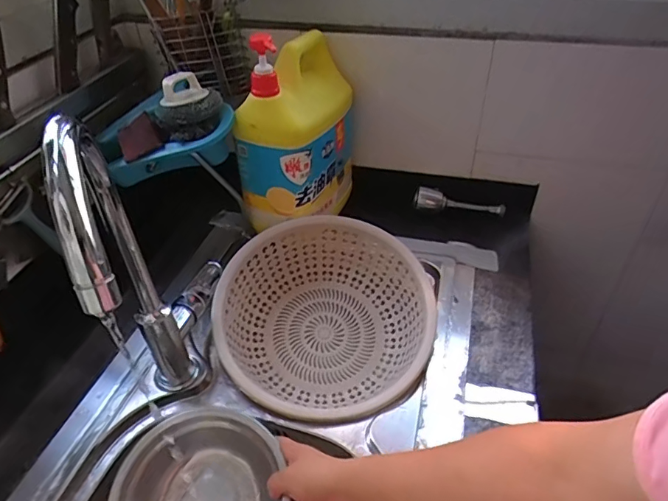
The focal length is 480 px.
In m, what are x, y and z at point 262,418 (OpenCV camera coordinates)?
(-0.087, 0.207, 0.594)

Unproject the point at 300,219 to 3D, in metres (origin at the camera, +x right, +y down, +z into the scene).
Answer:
(-0.050, -0.047, 0.723)

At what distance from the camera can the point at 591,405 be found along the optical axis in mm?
1050

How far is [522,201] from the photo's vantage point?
2.706 feet

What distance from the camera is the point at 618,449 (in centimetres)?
31.0

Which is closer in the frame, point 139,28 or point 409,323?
point 409,323

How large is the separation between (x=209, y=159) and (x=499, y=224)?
505 millimetres

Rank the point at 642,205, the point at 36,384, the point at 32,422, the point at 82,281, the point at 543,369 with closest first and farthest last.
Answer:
the point at 82,281, the point at 32,422, the point at 36,384, the point at 642,205, the point at 543,369

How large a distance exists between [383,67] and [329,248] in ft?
1.016

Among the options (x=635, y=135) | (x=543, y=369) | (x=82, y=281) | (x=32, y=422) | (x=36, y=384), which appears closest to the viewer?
(x=82, y=281)

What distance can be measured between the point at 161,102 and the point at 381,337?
0.458 metres

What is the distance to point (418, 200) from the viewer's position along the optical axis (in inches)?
33.36

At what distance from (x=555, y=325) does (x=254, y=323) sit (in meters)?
0.621

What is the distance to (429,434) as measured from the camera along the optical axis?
21.54 inches

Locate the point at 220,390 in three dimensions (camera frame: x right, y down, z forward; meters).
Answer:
(-0.152, 0.188, 0.646)

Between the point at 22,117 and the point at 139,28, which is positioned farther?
the point at 139,28

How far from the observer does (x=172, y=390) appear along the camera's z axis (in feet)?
2.005

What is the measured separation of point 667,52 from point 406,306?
47.6 centimetres

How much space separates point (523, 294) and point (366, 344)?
0.243 metres

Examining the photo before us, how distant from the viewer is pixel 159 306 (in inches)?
21.49

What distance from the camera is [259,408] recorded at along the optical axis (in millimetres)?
598

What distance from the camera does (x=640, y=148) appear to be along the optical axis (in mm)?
760

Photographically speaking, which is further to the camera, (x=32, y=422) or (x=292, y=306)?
(x=292, y=306)
